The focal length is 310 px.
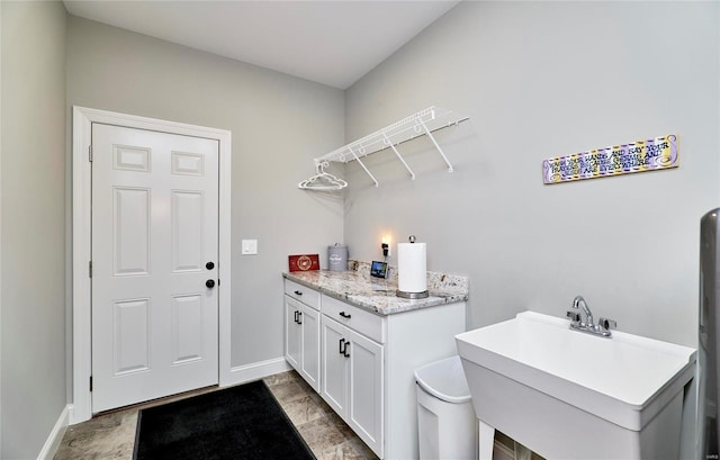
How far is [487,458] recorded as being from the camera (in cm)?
127

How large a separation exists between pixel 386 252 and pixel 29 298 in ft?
6.88

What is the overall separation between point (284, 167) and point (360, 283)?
4.37ft

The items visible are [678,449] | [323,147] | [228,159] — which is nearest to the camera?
[678,449]

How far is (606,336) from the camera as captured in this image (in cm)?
125

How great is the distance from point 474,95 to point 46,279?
8.78ft

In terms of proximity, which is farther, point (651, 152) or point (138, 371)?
point (138, 371)

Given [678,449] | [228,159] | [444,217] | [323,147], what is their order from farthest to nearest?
[323,147] > [228,159] > [444,217] > [678,449]

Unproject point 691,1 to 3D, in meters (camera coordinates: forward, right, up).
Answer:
(1.10, 1.17, 0.81)

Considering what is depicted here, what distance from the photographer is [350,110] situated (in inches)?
121

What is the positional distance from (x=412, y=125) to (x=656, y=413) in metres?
1.79

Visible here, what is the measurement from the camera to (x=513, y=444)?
1562 millimetres

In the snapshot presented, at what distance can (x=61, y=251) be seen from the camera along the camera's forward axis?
6.51 feet

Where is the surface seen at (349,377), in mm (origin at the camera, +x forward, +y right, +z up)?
(1841, -63, -870)

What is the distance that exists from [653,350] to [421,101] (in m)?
1.86

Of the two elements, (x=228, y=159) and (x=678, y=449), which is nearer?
(x=678, y=449)

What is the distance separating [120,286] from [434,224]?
2.27 m

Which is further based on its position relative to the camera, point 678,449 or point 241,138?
point 241,138

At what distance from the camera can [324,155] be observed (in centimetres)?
300

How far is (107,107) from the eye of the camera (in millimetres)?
2178

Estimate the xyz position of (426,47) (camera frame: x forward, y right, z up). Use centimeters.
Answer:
(220, 47, 128)

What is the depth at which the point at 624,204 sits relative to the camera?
126cm

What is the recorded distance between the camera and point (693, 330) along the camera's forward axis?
110 centimetres
